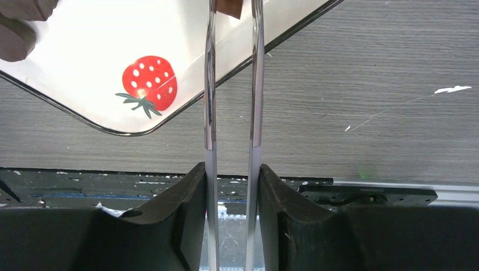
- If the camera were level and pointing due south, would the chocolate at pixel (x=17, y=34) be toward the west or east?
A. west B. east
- B. east
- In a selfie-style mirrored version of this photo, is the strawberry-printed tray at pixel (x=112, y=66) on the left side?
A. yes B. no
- B. no
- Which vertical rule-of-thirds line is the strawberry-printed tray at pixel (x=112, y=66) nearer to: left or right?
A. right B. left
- B. left
